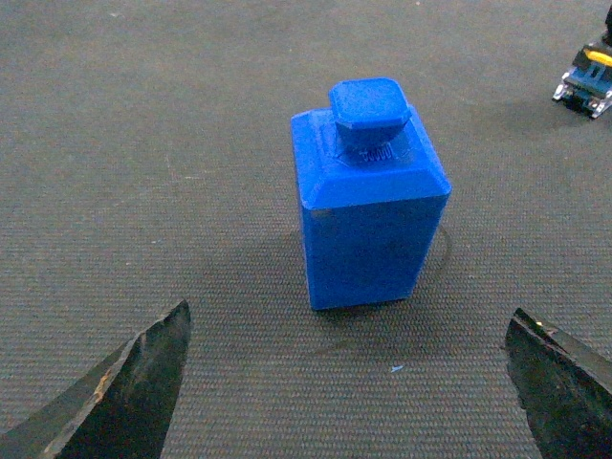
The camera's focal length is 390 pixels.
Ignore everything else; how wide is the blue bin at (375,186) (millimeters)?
It measures about 47 mm.
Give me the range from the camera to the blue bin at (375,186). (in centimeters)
I'd estimate 11.8 cm.
